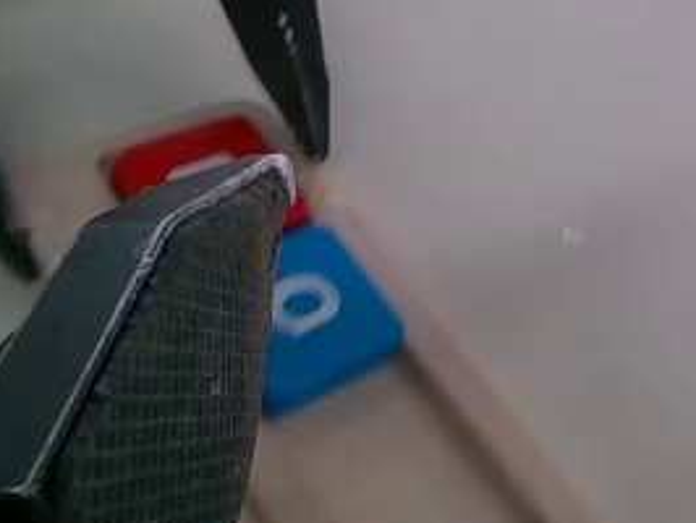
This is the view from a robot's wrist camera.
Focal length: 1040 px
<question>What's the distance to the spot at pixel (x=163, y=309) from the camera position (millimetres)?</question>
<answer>76 mm</answer>
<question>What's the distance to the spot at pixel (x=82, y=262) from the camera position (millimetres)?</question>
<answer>77 mm</answer>
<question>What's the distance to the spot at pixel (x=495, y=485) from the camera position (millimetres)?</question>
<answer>202 mm</answer>
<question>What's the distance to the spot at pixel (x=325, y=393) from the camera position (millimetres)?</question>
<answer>209 mm</answer>
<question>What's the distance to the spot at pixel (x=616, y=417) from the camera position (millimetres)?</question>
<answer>212 mm</answer>
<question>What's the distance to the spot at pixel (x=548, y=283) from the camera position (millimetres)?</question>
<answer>229 mm</answer>
